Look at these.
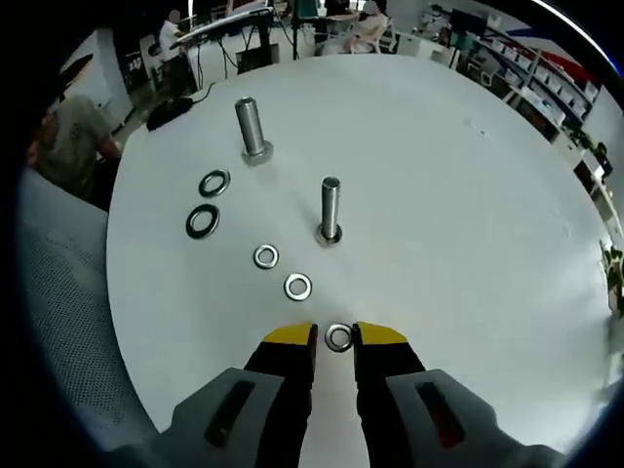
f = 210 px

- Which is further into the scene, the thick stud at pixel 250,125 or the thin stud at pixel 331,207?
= thick stud
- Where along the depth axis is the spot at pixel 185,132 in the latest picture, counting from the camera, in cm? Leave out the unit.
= 23.6
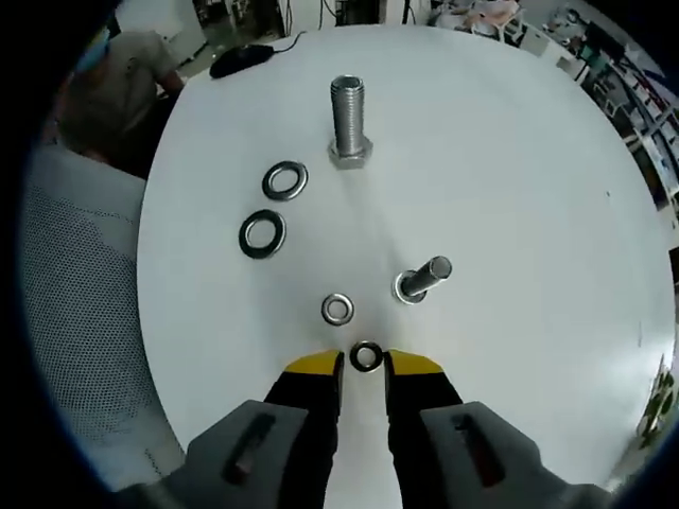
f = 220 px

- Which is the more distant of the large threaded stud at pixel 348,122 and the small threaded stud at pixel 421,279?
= large threaded stud
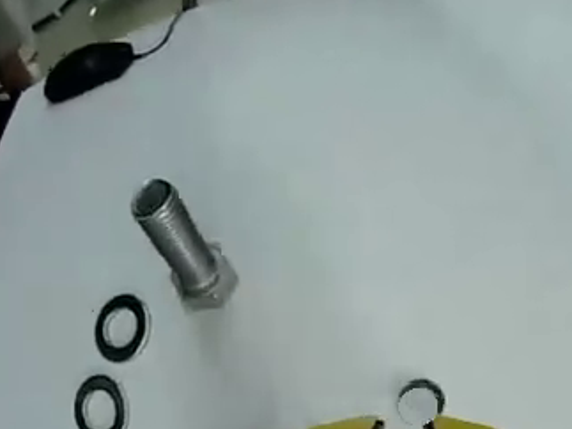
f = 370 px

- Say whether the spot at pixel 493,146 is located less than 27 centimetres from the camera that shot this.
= Yes
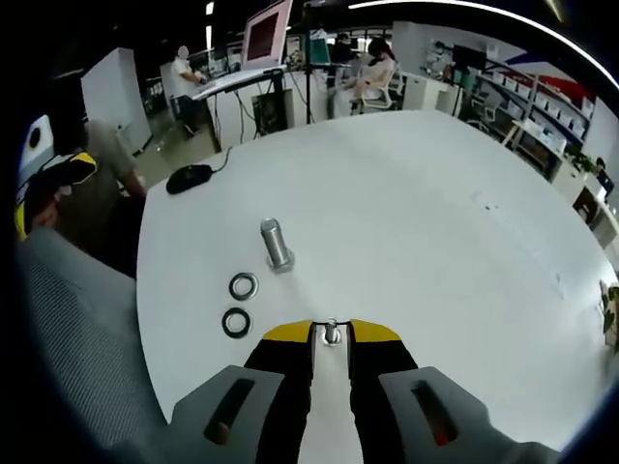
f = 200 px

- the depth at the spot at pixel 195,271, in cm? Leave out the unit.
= 22.6
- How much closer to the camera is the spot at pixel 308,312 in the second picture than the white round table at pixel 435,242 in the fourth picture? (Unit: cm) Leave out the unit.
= 12.3
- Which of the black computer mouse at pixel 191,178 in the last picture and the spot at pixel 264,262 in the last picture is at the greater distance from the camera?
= black computer mouse at pixel 191,178 in the last picture
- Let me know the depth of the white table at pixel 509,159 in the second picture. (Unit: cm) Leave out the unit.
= 16.4
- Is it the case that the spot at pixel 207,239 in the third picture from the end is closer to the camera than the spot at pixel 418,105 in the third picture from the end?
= Yes
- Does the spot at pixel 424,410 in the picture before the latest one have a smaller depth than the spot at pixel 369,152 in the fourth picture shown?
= Yes
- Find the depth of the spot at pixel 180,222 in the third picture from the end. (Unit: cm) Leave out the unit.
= 15.0
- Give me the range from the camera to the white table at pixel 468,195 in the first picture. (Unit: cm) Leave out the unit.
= 18.3
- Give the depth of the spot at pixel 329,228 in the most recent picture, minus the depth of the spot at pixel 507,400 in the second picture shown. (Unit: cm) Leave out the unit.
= 16.4
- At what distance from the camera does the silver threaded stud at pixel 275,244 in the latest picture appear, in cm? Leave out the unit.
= 19.7
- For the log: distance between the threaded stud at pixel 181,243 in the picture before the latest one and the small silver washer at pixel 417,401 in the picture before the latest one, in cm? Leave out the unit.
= 11.6
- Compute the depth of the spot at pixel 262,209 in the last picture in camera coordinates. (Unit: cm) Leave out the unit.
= 29.9
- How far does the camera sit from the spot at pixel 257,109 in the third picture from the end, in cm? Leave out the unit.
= 18.6
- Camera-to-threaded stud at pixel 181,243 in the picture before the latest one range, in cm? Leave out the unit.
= 14.5
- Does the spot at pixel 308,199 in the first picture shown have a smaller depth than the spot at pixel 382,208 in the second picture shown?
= No
